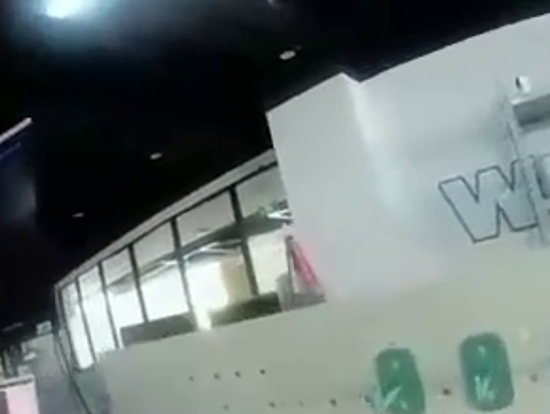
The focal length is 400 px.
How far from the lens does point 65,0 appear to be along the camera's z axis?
1.57 meters

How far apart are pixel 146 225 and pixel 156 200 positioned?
2.498ft

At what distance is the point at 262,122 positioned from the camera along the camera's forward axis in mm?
3455

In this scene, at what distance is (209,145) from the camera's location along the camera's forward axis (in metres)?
3.68

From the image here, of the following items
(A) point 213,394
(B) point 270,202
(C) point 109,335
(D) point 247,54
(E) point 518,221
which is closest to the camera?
(A) point 213,394

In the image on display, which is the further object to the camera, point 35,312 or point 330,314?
point 35,312

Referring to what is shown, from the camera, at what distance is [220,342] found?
0.29 meters

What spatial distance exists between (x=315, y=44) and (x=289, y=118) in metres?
0.69

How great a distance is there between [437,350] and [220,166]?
4.05 m

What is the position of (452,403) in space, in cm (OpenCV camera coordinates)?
(9.7, 10.6, 18.5)

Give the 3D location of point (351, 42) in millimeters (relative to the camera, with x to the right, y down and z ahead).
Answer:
(484, -1133, 2543)

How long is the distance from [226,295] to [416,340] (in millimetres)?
4301

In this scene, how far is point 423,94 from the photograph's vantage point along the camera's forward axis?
103.57 inches

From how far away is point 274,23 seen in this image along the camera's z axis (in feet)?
7.58

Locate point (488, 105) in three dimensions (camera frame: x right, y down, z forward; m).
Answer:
(1.371, -0.729, 2.344)

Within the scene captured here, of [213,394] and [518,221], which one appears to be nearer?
[213,394]

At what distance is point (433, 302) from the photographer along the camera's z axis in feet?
0.65

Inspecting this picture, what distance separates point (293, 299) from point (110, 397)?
2455 mm

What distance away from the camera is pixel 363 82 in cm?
292.2

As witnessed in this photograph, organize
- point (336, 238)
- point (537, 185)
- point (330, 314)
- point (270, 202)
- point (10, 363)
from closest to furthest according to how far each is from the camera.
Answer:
1. point (330, 314)
2. point (10, 363)
3. point (537, 185)
4. point (336, 238)
5. point (270, 202)

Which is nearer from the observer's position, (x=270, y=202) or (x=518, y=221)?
(x=518, y=221)

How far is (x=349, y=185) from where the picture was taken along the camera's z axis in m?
2.72

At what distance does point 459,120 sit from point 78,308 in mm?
6168
